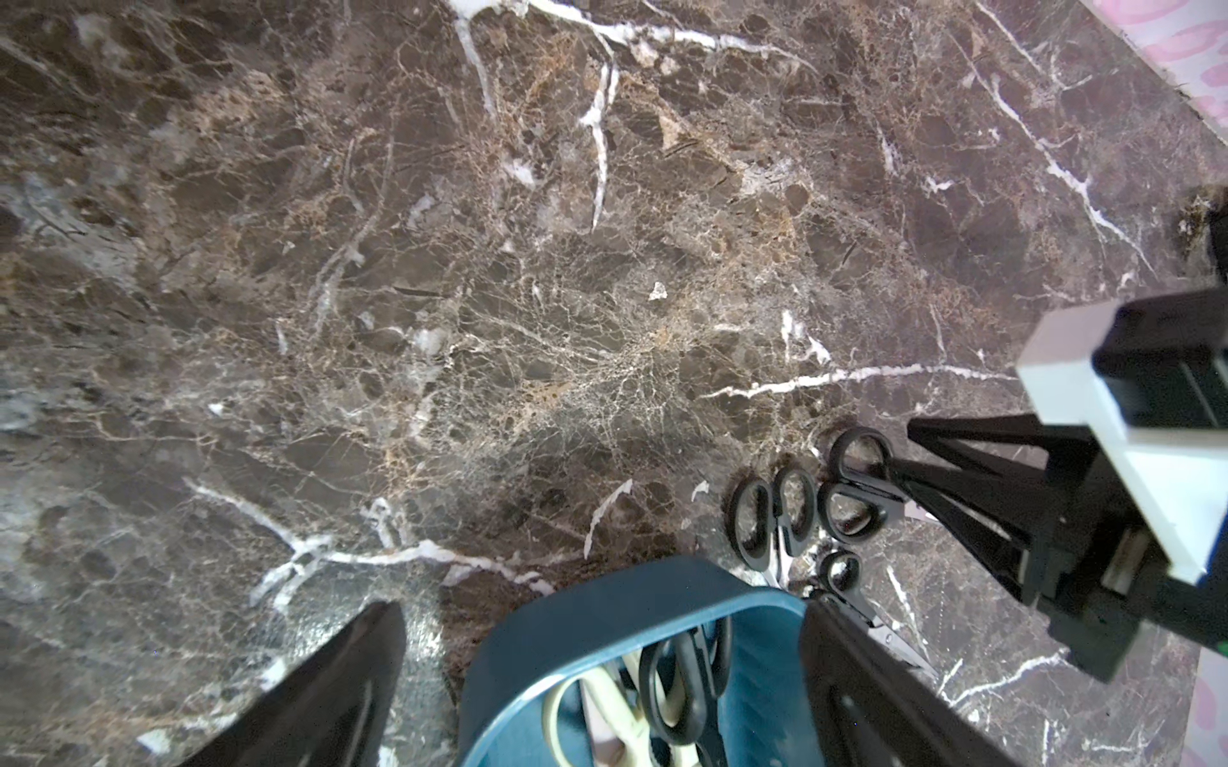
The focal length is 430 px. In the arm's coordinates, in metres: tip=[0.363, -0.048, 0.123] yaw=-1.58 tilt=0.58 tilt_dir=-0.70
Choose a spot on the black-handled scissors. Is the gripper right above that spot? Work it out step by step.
Black-handled scissors: at (782, 528)
Going straight down, the gripper lands at: (509, 493)
Offset right in the image ≈ 0.156 m
Offset up in the image ≈ -0.035 m
Image right, in the arm's axes = (cos(yaw), sin(yaw)) = (cos(-1.58), sin(-1.58)) = (-0.009, -1.000)
Image up, in the arm's axes = (-sin(yaw), cos(yaw)) = (1.000, -0.009)
Move = offset right × image right + offset up × image up = 0.156 × (-0.009, -1.000) + (-0.035) × (1.000, -0.009) = (-0.036, -0.156) m
Goal = tip + move = (0.363, -0.048) + (-0.036, -0.156) = (0.327, -0.204) m
Distance to move = √((-0.036)² + (-0.156)²) = 0.160 m
Lined up (within 0.02 m)? 0.160 ≥ 0.02, so no
